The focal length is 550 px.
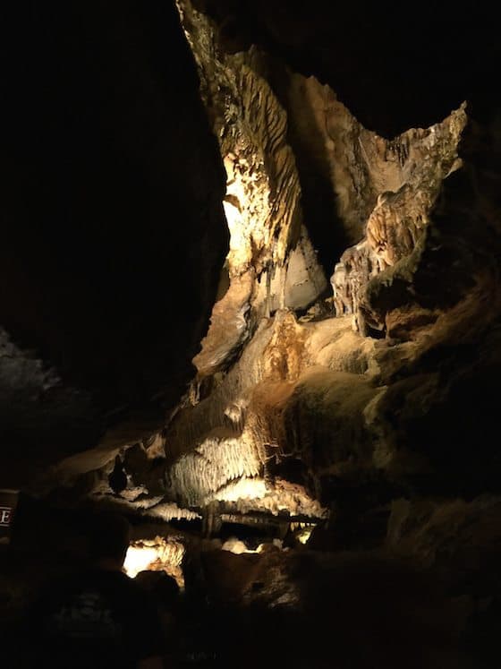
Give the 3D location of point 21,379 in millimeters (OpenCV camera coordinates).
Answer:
(-1075, 210, 2605)

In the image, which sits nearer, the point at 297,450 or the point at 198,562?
the point at 198,562

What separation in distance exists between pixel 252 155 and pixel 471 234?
560 cm

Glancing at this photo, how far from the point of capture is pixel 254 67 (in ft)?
32.5

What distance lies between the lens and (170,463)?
10547mm

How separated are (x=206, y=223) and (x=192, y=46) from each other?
631cm

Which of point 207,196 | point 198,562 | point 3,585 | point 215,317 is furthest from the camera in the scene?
point 215,317

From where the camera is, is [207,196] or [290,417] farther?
[290,417]

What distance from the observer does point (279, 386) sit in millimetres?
9047

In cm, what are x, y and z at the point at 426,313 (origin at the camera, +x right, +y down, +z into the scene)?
(221, -27, 696)

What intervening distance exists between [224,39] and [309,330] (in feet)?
20.9

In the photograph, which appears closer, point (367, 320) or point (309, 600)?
point (309, 600)

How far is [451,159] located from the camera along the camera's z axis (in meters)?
8.22

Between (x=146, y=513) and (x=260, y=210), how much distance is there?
19.9 ft

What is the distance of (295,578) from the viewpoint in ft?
16.2

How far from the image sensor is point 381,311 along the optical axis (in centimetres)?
736

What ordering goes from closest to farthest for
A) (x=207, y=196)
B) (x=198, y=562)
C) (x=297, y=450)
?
(x=207, y=196), (x=198, y=562), (x=297, y=450)

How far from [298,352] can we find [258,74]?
510cm

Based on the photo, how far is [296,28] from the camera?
3.24 metres

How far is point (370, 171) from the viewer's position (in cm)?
1208

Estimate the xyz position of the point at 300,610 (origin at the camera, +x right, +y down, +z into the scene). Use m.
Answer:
(0.38, 2.13, 4.29)

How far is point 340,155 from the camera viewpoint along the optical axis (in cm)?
1276

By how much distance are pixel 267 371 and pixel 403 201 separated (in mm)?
3501
